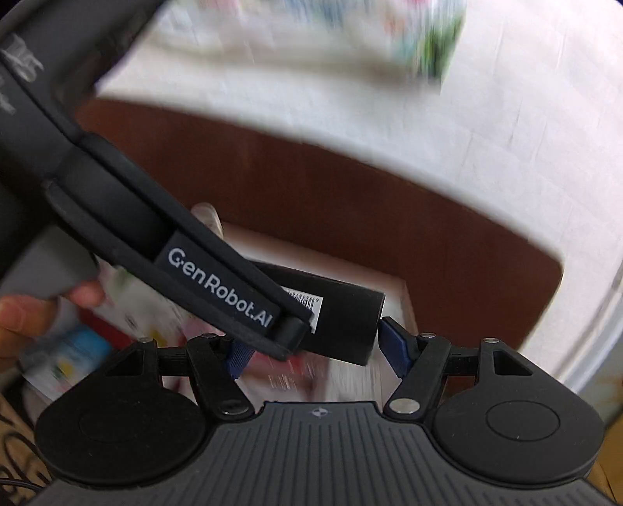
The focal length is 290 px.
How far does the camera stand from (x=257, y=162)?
267 mm

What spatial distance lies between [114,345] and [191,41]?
31.9 centimetres

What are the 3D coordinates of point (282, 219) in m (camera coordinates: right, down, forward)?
(-0.038, -0.034, 0.284)

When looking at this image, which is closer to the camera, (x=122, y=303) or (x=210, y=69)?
(x=122, y=303)

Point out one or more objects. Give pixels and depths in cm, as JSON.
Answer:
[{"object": "box", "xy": [346, 323], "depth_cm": 12.4}]

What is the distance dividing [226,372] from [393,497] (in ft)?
0.18

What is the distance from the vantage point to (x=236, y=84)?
10.39 inches

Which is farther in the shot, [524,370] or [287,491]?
[524,370]

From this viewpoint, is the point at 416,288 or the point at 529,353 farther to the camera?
the point at 529,353

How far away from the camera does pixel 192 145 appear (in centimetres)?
26.3

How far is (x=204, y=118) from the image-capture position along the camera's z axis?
25.4cm

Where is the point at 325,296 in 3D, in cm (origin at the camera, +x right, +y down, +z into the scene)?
(0.2, 1.8, 12.7)

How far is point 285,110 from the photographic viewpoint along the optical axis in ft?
0.90

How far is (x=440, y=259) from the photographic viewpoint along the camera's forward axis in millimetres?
286

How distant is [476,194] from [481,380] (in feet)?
0.95

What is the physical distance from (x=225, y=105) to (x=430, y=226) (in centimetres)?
24.4

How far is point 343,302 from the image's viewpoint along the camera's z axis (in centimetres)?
12.5

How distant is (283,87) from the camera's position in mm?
266
